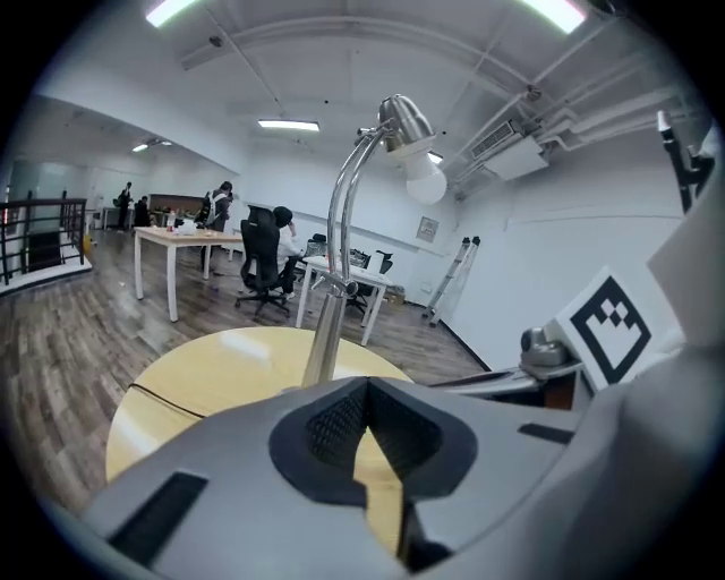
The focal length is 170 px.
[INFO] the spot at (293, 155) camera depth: 3.55 metres
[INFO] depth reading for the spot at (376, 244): 4.06 metres
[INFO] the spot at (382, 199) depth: 3.79 metres
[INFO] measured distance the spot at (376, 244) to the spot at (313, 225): 1.63 metres
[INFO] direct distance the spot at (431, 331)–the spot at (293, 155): 5.21 metres
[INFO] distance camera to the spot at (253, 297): 1.83 metres
